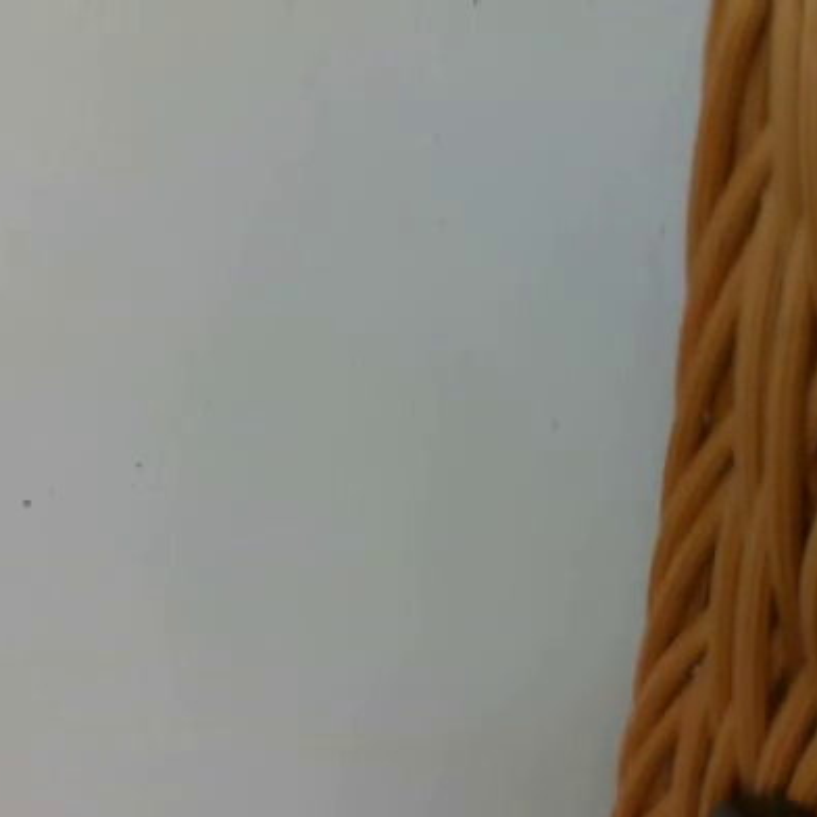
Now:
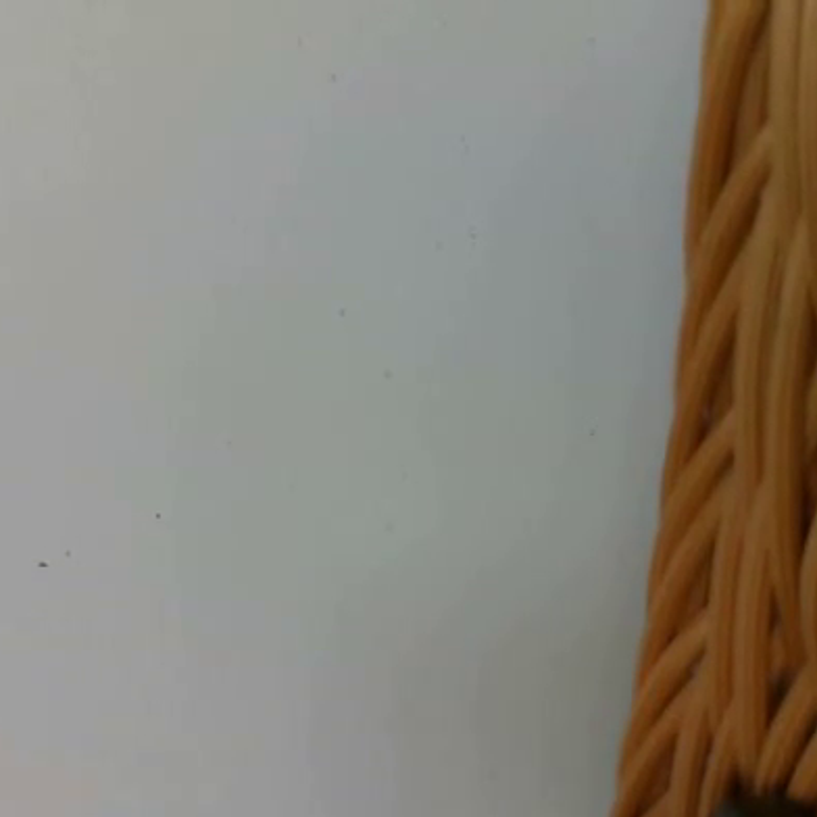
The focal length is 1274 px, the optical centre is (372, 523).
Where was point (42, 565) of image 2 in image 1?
[65, 476]
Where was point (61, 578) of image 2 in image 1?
[82, 490]
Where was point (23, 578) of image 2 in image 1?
[46, 486]
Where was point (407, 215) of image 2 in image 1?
[424, 174]
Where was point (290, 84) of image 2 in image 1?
[319, 40]
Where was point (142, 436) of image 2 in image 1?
[166, 359]
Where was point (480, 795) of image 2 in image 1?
[481, 760]
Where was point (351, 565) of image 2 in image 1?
[360, 509]
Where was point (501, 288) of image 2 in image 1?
[511, 252]
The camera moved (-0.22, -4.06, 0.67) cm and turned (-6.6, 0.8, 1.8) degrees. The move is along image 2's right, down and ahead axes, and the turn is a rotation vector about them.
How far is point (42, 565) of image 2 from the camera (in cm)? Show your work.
In image 1: (65, 476)
Lens distortion: small
With the camera's turn undone = (65, 476) rotated by (6.6, -0.8, -1.8) degrees = (39, 338)
Disparity in y = 338 - 565 = -227 px
Pixels from centre = 338 - 523 = -185 px
Depth = (focal length * move down - pixels from centre * move ahead) / disparity = (1274 * (-4.06) - (-185) * 0.67) / (-227) = (-5172.44 - (-123.95)) / (-227) = -5048.49 / (-227) = 22.2 cm
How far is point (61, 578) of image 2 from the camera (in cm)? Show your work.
In image 1: (82, 490)
Lens distortion: small
With the camera's turn undone = (82, 490) rotated by (6.6, -0.8, -1.8) degrees = (57, 351)
Disparity in y = 351 - 578 = -227 px
Pixels from centre = 351 - 523 = -172 px
Depth = (focal length * move down - pixels from centre * move ahead) / disparity = (1274 * (-4.06) - (-172) * 0.67) / (-227) = (-5172.44 - (-115.24)) / (-227) = -5057.2 / (-227) = 22.3 cm
